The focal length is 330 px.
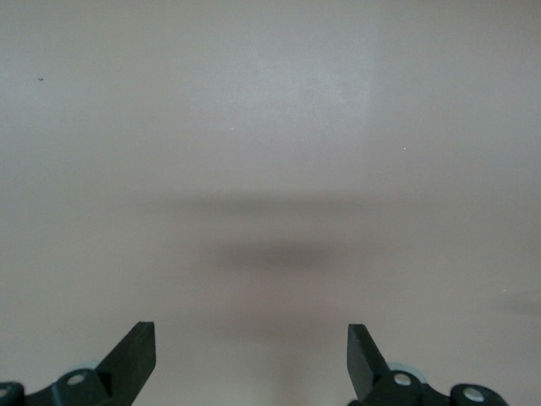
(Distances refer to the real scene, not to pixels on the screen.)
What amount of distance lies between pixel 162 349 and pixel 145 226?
0.241m

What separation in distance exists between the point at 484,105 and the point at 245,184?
1.302ft

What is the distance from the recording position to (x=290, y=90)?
0.512m

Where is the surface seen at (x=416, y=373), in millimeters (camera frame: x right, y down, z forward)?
(265, 309, 602)

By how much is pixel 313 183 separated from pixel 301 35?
22.8 centimetres

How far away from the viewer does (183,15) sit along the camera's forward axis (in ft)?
1.625

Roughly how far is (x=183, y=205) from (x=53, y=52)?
0.314 metres

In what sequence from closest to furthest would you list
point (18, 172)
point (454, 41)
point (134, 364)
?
point (134, 364), point (454, 41), point (18, 172)

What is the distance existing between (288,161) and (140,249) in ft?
0.993

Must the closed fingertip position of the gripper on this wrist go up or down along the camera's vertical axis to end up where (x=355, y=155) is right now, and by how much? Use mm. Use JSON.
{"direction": "up", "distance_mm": 145}

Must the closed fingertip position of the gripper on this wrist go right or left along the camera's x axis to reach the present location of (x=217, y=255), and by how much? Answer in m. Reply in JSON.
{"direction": "left", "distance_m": 0.087}

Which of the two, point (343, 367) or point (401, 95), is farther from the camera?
point (343, 367)

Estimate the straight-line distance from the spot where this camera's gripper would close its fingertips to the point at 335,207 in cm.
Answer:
40.6

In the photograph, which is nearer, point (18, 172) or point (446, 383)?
point (18, 172)

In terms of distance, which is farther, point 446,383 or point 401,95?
point 446,383

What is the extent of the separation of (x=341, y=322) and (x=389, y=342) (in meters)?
0.096

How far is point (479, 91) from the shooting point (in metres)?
0.502

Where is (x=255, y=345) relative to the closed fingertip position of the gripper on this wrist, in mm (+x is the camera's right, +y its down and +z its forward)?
(-22, 196, 443)

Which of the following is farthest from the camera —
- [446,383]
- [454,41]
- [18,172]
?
[446,383]

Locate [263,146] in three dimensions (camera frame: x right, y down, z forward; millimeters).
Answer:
(-16, -97, 533)

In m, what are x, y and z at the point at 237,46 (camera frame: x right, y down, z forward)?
(-0.054, -0.246, 0.502)

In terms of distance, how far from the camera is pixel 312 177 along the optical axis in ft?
1.773

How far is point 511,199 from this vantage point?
53.5 cm

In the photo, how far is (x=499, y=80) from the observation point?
49.7 cm

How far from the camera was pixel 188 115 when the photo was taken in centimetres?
52.7

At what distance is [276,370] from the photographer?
0.615 metres

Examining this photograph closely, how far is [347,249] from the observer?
0.564 m
